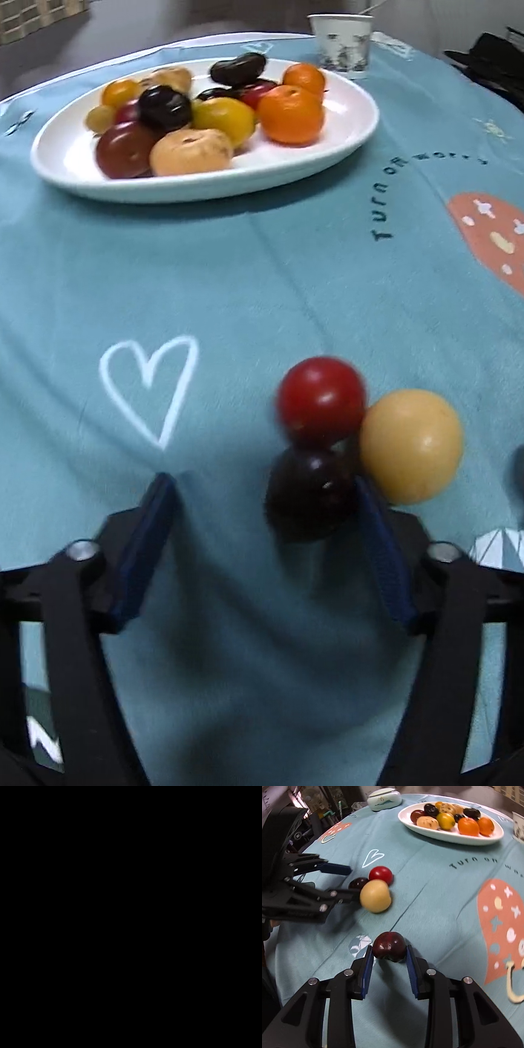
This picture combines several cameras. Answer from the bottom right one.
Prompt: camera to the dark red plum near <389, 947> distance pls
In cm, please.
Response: roughly 10.6 cm

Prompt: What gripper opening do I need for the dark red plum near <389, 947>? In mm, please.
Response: roughly 31 mm

